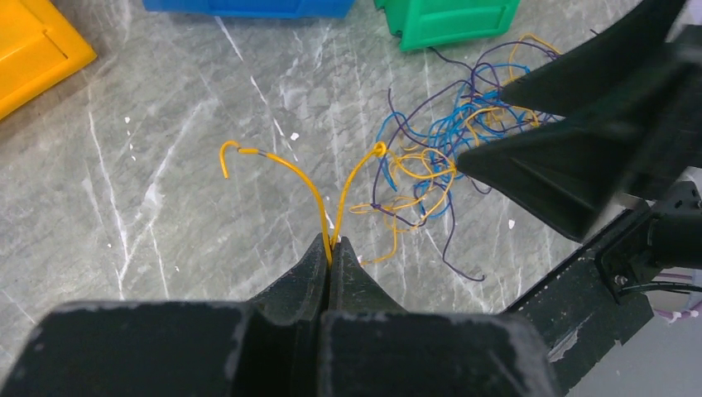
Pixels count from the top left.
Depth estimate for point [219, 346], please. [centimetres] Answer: 3.2 cm.
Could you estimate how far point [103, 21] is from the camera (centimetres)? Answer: 26.7 cm.
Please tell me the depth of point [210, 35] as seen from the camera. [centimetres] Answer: 29.1 cm.
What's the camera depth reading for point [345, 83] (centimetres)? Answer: 32.7 cm.
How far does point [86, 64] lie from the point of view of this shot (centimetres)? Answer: 24.1 cm.
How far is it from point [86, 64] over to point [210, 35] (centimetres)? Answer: 9.3 cm.
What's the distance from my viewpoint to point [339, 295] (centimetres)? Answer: 8.4 cm.
